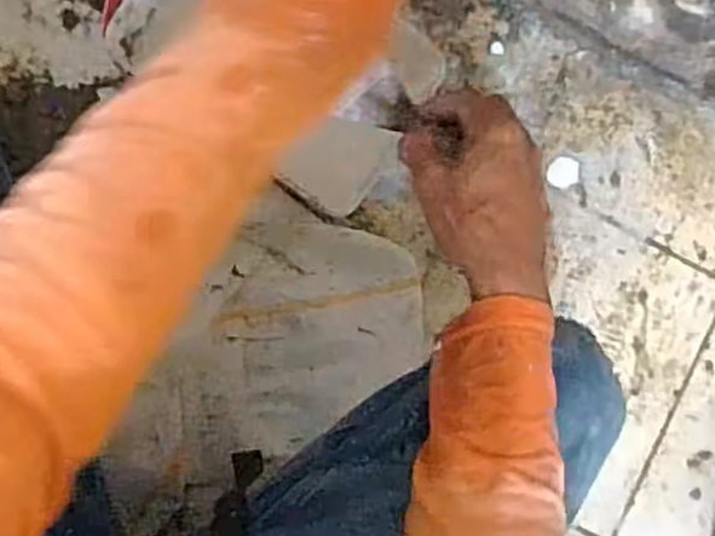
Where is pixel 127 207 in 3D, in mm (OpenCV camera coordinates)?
(-90, -23, 323)

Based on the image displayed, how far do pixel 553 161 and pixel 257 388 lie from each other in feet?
1.236

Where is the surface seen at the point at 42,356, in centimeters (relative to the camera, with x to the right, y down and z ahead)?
(-12.2, 3.5, 31.4)

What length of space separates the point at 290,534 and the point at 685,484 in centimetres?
51.6

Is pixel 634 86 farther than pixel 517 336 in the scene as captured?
Yes

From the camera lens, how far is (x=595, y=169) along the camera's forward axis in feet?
2.723

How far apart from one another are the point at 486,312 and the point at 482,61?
43.3 centimetres

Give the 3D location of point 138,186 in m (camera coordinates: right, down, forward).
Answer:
(-0.086, -0.031, 0.323)

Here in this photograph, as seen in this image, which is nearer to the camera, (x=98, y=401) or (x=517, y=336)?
(x=98, y=401)

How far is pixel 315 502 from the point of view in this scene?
0.498 meters

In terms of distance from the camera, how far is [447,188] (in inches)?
19.42

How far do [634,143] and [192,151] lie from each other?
0.622 metres

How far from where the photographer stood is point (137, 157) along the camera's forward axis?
0.321m

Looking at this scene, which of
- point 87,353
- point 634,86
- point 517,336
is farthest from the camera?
point 634,86

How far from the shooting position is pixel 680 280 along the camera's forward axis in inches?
32.79

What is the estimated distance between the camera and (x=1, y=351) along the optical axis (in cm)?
30.3

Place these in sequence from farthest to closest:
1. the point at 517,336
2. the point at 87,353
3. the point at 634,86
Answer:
the point at 634,86 → the point at 517,336 → the point at 87,353

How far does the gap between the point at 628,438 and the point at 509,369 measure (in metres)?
0.437

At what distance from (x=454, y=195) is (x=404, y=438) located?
15.7cm

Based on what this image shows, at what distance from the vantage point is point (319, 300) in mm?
774

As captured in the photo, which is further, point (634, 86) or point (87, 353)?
point (634, 86)

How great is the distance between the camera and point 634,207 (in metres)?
0.832

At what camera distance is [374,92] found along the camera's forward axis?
57.4cm
